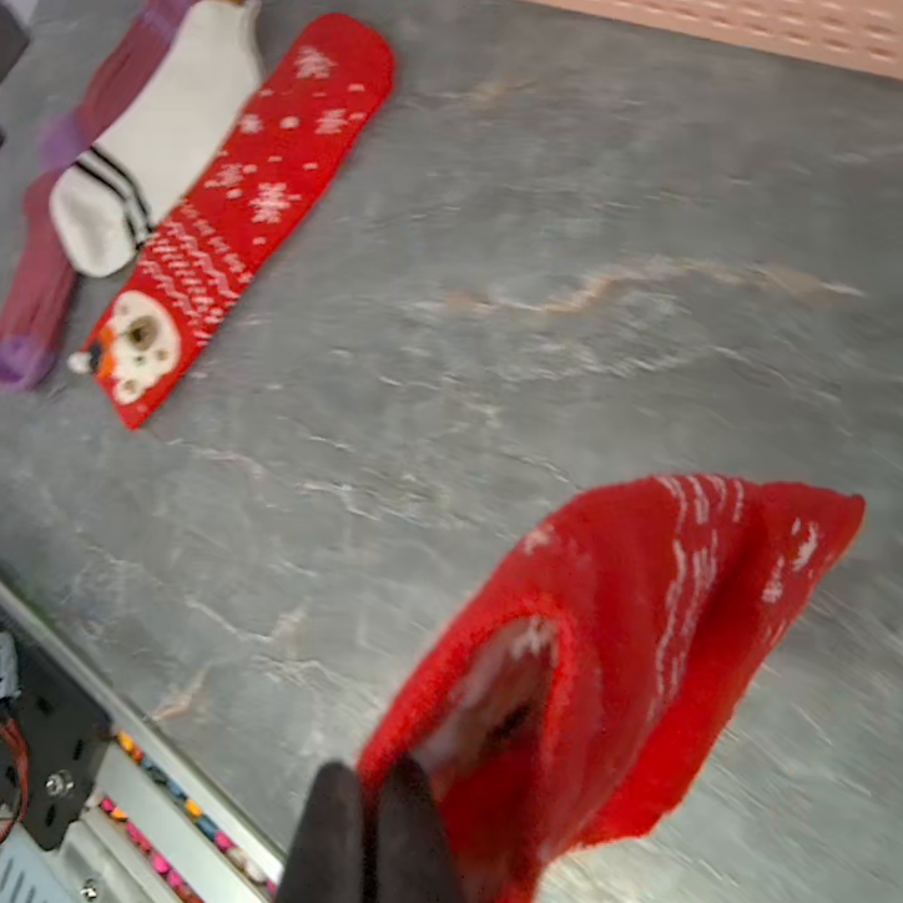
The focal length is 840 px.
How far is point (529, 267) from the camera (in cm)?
37.6
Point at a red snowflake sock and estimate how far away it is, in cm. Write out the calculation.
Pixel: (222, 232)
Edges: (110, 394), (369, 29)
Size in pixels = √((369 − 110)² + (394 − 29)²) = 448 px
Real size ≈ 23.8 cm
Depth = focal length × real size / size in pixels = 840 × 23.8 / 448 = 44.6 cm
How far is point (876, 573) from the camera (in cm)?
28.5
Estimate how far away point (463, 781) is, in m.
0.09
